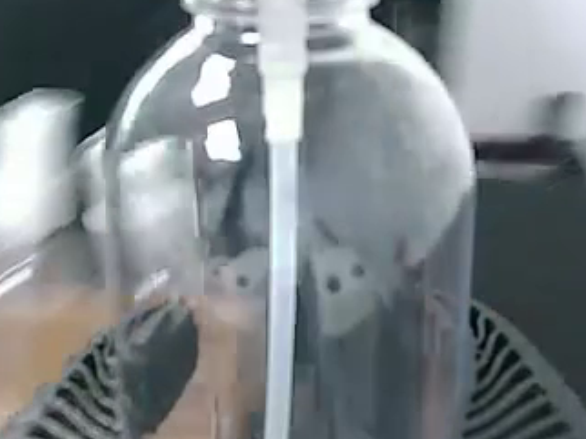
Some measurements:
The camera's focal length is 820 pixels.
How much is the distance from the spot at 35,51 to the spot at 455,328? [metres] 0.643 metres
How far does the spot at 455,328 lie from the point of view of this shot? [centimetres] 13.7 centimetres
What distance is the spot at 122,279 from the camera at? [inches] 5.1 inches
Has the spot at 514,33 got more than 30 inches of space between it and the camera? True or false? True
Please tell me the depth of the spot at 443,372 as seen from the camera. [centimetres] 13.4 centimetres
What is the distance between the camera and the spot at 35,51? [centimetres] 70.9 centimetres
